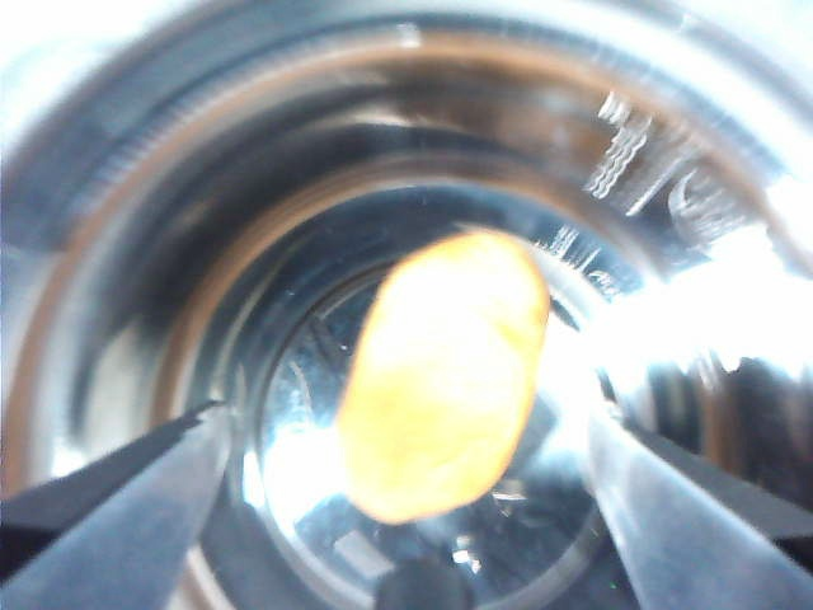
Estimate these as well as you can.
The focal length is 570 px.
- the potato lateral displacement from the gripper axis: 0.007 m to the right
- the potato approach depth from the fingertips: 0.017 m
